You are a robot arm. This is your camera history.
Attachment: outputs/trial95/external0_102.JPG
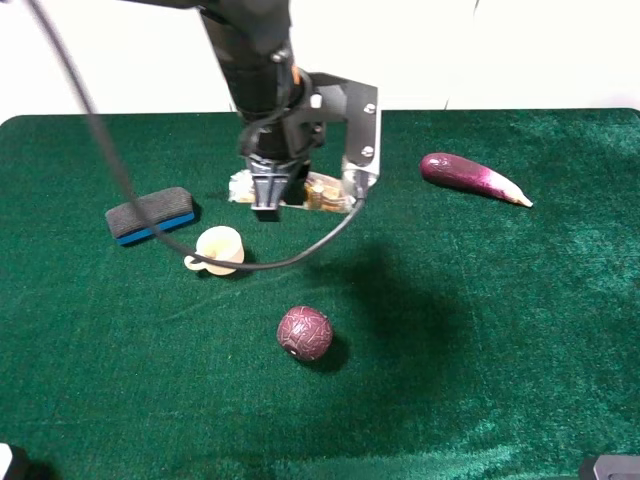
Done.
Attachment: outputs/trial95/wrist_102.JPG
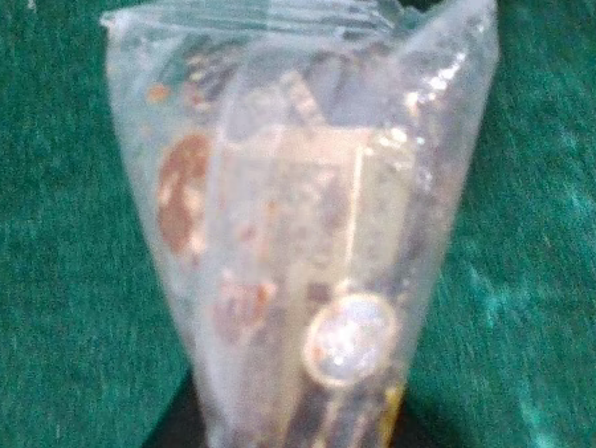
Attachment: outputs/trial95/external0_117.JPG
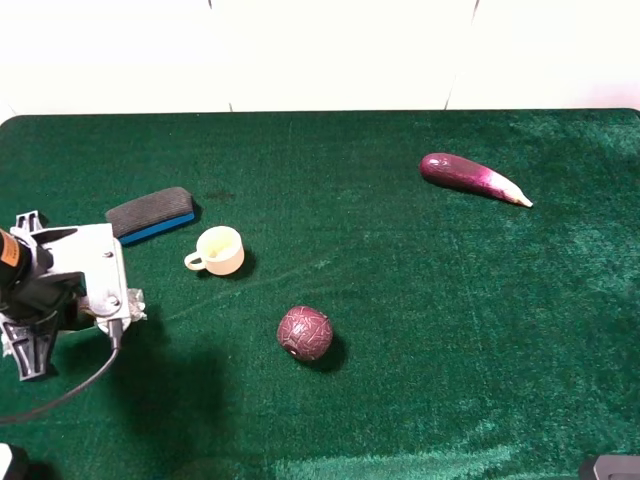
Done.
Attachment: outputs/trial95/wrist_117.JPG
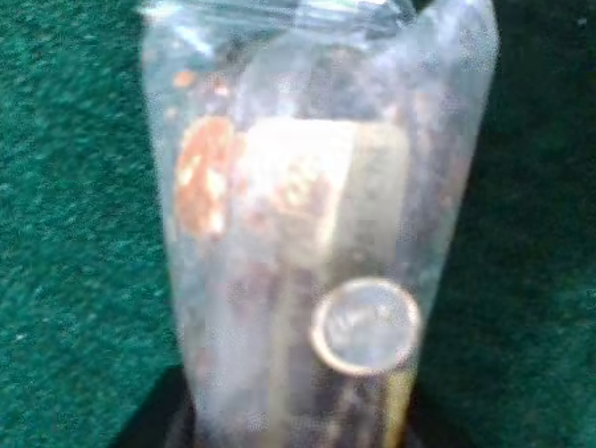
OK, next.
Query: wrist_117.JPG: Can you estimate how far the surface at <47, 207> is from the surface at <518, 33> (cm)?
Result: 9.5
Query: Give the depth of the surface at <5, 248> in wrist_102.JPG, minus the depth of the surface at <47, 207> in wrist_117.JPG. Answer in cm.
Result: 8.5
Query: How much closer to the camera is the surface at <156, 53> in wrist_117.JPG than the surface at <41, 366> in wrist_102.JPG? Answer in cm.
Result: 11.4
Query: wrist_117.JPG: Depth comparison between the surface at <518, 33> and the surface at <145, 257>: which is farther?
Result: surface at <145, 257>
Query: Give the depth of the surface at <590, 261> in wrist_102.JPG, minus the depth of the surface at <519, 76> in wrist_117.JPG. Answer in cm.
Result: 9.1
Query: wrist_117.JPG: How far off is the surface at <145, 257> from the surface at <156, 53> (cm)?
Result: 4.3
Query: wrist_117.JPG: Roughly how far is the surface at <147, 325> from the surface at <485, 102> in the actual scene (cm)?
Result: 8.1
